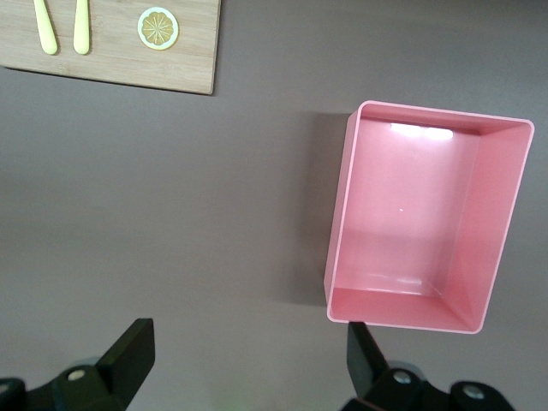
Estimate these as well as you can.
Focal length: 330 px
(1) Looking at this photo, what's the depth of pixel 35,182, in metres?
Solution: 0.547 metres
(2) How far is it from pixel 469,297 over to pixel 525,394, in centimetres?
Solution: 29.4 centimetres
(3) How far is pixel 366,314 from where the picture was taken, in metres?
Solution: 0.511 metres
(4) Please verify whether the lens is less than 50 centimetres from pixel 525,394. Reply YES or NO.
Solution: NO
